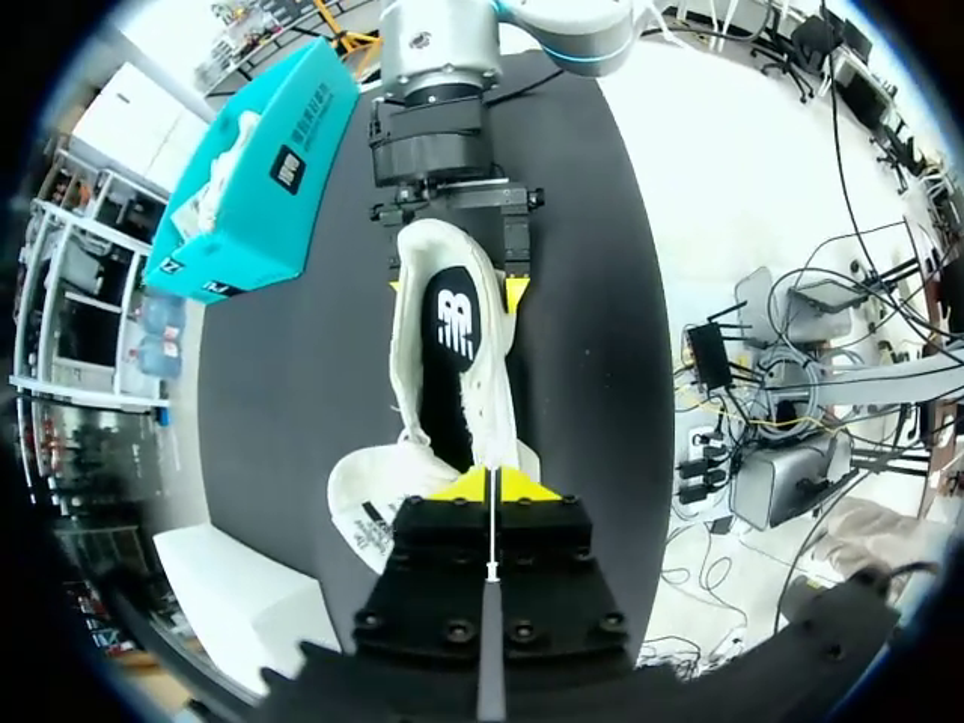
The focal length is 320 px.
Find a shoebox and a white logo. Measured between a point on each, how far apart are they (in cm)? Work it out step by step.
Shoebox: pixel (256, 247), depth ≈ 26.8 cm
White logo: pixel (454, 305), depth ≈ 25.4 cm
Difference in the image plane ≈ 24.2 cm
Depth difference = 26.8 − 25.4 = 1.4 cm
Distance = √(difference in the image plane² + depth difference²) = √(24.2² + 1.4²) = 24.2 cm
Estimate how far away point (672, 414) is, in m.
0.253
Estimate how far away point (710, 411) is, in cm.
80.8
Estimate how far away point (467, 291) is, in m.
0.251
